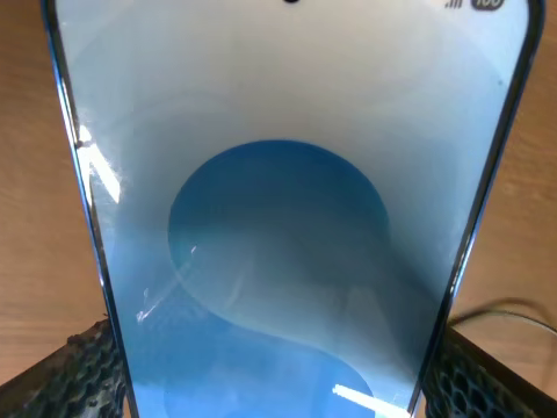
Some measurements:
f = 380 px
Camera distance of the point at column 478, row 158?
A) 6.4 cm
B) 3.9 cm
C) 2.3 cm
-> A)
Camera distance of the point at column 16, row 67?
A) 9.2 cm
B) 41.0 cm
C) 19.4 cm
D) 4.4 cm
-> C)
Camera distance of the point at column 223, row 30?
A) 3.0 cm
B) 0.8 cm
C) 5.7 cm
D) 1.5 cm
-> C)
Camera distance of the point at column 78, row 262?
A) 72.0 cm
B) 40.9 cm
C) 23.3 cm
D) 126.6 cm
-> C)
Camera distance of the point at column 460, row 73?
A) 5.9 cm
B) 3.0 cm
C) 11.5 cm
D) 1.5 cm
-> A)
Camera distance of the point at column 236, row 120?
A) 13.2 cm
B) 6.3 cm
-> B)
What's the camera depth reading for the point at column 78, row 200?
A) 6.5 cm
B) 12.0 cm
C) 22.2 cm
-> C)
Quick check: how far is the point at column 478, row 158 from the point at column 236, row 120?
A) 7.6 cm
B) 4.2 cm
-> B)
